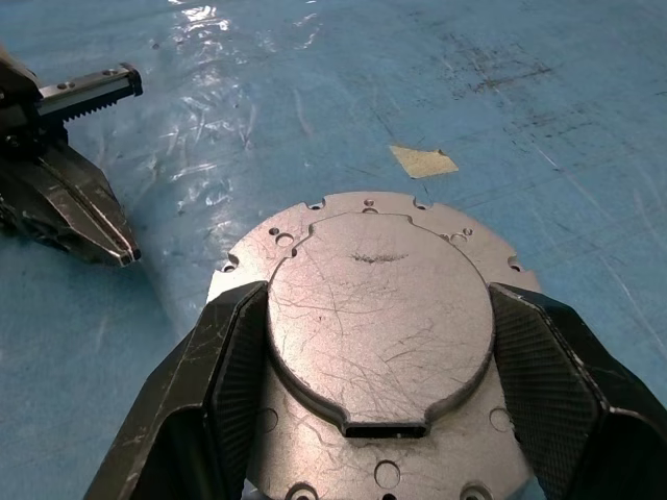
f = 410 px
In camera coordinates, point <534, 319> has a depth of 0.079 m.
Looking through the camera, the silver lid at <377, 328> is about 0.091 m away.
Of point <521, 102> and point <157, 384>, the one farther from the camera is point <521, 102>.
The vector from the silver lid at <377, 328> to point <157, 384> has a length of 0.046 m.
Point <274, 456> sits 0.079 m from the camera.
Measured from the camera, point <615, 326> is 0.146 m away.
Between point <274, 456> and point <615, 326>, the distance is 0.132 m.
